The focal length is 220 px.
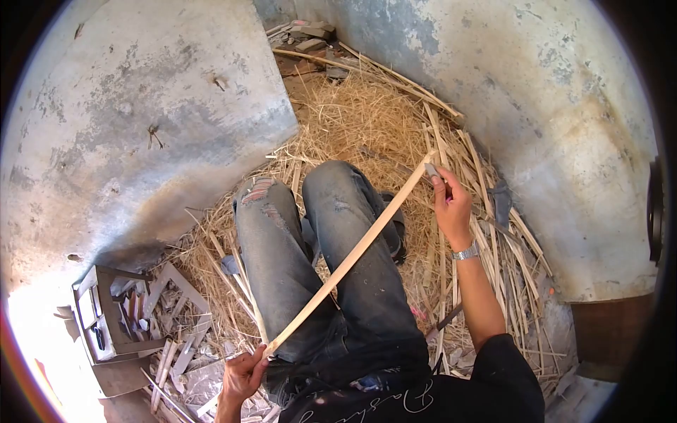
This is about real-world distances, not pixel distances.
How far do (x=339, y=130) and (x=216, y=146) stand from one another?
539 mm

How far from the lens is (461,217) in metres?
0.350

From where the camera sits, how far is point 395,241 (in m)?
0.628

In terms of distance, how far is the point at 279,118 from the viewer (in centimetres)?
75.9

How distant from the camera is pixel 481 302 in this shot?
328mm

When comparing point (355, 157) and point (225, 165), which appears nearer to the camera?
point (225, 165)

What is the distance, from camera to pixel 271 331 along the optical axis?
0.379 metres

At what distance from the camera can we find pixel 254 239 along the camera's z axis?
13.45 inches

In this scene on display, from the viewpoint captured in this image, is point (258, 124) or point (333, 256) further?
point (258, 124)

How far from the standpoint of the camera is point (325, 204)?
1.264ft

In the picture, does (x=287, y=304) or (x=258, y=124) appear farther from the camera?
(x=258, y=124)

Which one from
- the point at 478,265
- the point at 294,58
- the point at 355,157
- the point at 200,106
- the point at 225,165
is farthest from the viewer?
the point at 294,58

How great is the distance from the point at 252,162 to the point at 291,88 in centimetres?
55.8

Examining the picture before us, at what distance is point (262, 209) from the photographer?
1.108ft

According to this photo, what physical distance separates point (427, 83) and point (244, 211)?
3.424 ft

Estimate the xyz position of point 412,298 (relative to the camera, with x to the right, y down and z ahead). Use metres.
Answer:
(0.311, 0.331, 0.749)

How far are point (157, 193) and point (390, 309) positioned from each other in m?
0.860

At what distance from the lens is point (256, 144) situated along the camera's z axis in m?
0.807

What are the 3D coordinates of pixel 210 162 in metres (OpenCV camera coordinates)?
(-0.461, -0.187, 0.728)

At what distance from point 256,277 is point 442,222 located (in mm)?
352

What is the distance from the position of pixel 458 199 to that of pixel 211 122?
71.6cm

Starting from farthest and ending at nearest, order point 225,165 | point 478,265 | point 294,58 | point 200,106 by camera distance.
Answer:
point 294,58, point 225,165, point 200,106, point 478,265

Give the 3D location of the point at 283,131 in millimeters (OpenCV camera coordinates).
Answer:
(-196, -329, 835)
